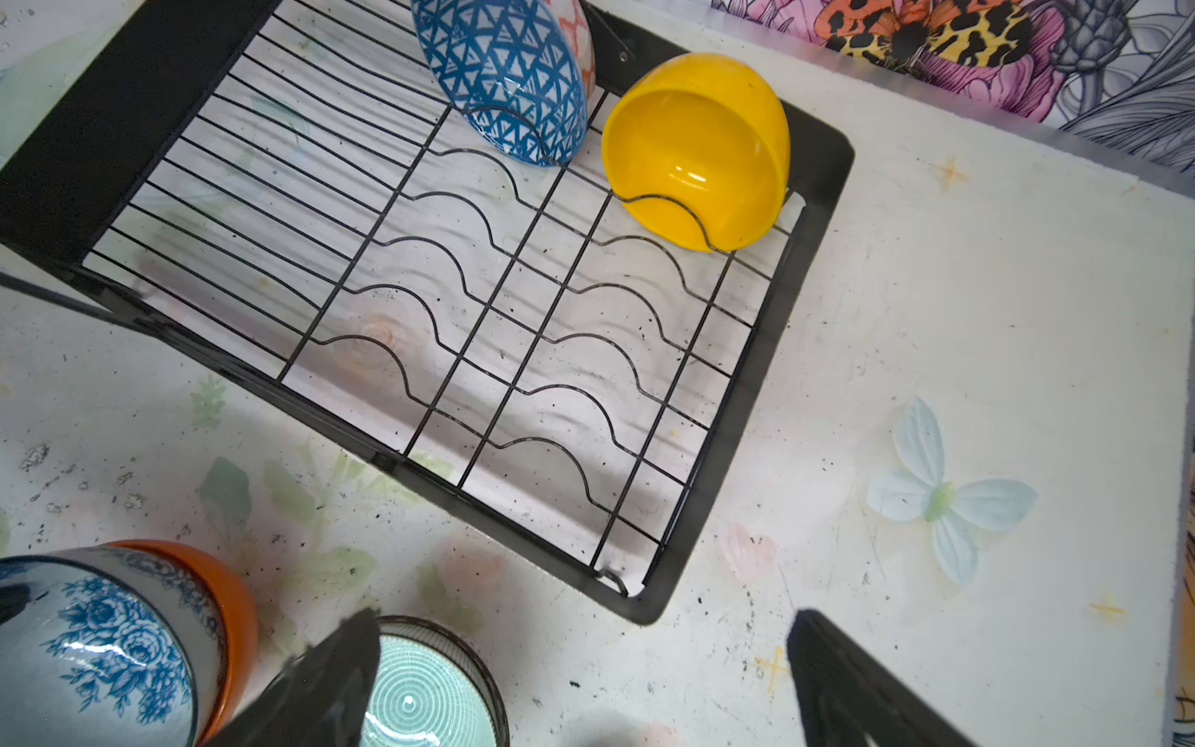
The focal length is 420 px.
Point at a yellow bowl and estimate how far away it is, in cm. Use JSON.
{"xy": [694, 136], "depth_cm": 25.4}
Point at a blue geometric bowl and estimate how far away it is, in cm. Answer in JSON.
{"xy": [495, 45], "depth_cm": 23.4}
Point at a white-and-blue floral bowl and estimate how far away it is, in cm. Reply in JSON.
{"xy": [97, 686], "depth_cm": 16.5}
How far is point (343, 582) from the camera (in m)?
0.260
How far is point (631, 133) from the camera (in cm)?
24.8
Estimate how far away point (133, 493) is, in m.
0.264
